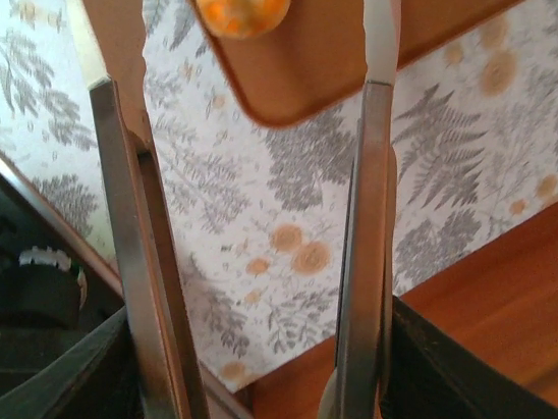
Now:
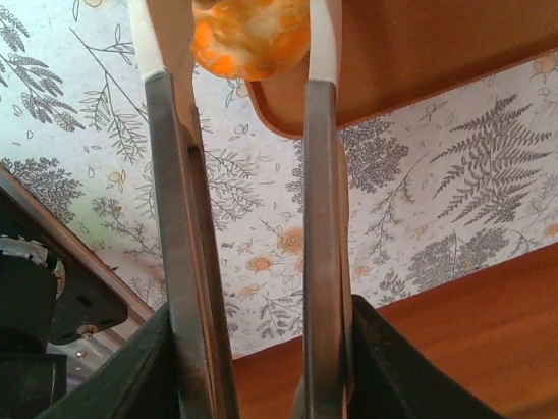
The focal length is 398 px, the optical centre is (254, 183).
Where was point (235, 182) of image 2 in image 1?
[224, 185]
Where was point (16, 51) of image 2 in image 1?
[45, 87]
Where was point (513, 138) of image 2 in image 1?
[450, 121]
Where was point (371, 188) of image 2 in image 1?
[340, 179]
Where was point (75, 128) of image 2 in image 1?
[90, 148]
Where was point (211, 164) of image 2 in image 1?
[201, 169]
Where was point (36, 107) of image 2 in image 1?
[59, 132]
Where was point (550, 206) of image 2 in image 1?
[506, 183]
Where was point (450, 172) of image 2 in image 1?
[405, 159]
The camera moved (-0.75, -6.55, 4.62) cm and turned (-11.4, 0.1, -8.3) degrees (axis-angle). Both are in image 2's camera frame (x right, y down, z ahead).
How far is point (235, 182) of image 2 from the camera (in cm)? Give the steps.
Match in image 1: (224, 185)
Lens distortion: small
Without the rotation = (224, 185) rotated by (11.4, -0.1, 8.3) degrees = (229, 101)
Parallax in y = 101 - 182 = -81 px
Pixels from centre = 101 - 183 = -82 px
Depth = (focal length × move down - pixels from centre × move ahead) / parallax = (398 × (-6.55) - (-82) × 4.62) / (-81) = (-2606.9 - (-378.84)) / (-81) = -2228.06 / (-81) = 27.5 cm
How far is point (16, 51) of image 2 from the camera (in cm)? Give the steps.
Match in image 1: (45, 87)
Lens distortion: small
Without the rotation = (45, 87) rotated by (11.4, -0.1, 8.3) degrees = (51, -35)
Parallax in y = -35 - 51 = -86 px
Pixels from centre = -35 - 183 = -218 px
Depth = (focal length × move down - pixels from centre × move ahead) / parallax = (398 × (-6.55) - (-218) × 4.62) / (-86) = (-2606.9 - (-1007.16)) / (-86) = -1599.74 / (-86) = 18.6 cm
